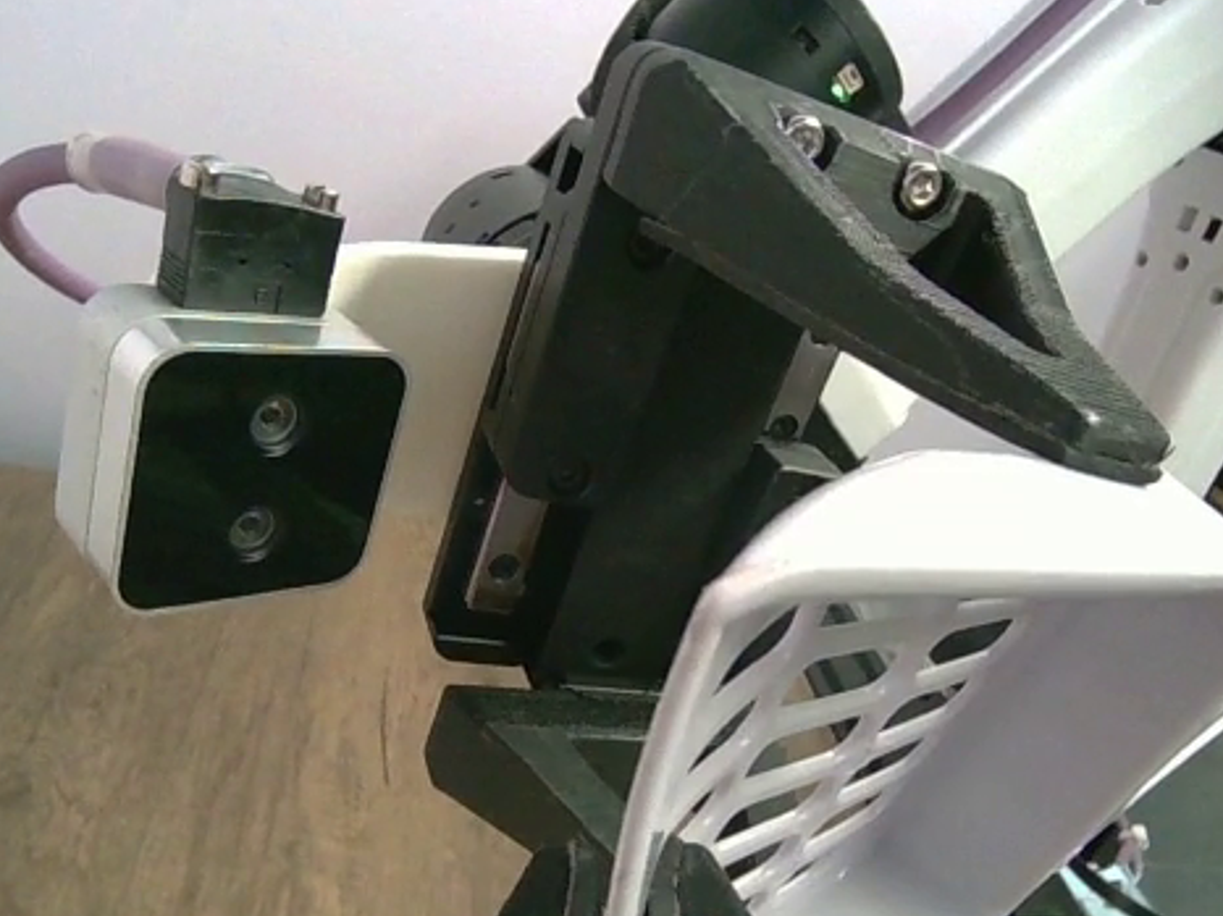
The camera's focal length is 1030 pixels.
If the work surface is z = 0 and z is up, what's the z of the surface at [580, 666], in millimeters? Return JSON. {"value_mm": 235}
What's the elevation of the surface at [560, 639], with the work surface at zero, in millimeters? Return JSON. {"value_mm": 241}
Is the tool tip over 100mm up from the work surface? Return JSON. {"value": true}
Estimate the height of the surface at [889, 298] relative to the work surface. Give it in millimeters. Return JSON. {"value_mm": 332}
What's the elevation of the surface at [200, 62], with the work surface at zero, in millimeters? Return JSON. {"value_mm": 235}
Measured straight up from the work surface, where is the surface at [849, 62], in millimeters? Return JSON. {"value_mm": 344}
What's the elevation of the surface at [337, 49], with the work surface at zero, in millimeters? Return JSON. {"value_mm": 257}
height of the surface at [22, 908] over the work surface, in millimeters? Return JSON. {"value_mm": 0}
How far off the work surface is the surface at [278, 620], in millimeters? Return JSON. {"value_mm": 0}
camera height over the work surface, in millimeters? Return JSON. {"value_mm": 362}
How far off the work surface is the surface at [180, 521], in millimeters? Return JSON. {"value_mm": 275}
